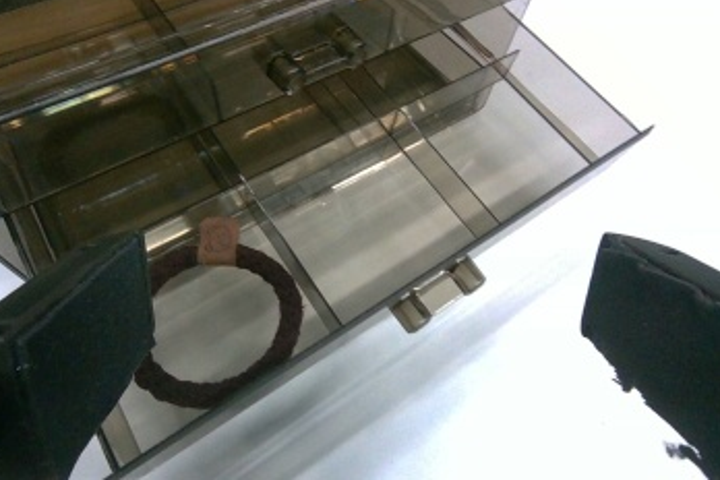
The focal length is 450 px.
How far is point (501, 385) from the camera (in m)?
0.185
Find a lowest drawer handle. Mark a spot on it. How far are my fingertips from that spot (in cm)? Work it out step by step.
Where the fingertips would meet: pixel (363, 262), depth ≈ 11.4 cm
Lowest drawer handle: pixel (458, 280), depth ≈ 15.6 cm
Ahead = object depth − fingertip depth = 15.6 − 11.4 = 4.2 cm
Right of the fingertips ≈ 3.7 cm
Down from the fingertips ≈ 0.9 cm
Total distance = √(ahead² + right² + down²) = √(4.2² + 3.7² + 0.9²) = 5.7 cm
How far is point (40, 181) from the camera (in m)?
0.132
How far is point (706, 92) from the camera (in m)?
0.276
